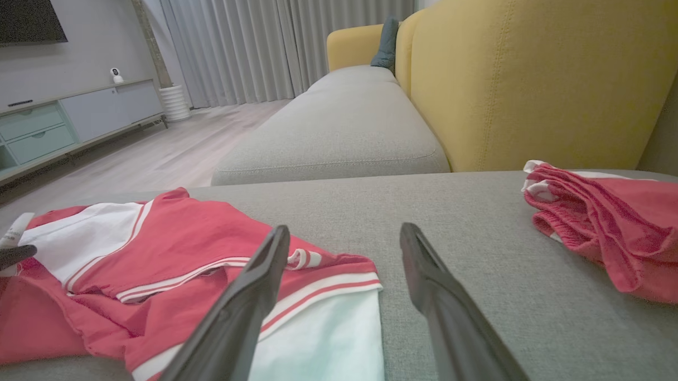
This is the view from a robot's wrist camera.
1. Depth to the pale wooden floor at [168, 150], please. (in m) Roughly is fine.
2.15m, roughly.
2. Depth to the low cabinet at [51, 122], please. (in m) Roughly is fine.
1.85m, roughly.
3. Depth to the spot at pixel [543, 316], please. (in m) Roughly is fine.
0.17m, roughly.
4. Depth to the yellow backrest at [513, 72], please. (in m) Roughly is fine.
0.44m, roughly.
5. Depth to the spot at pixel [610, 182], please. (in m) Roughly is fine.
0.24m, roughly.
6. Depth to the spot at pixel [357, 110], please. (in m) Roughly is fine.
0.86m, roughly.
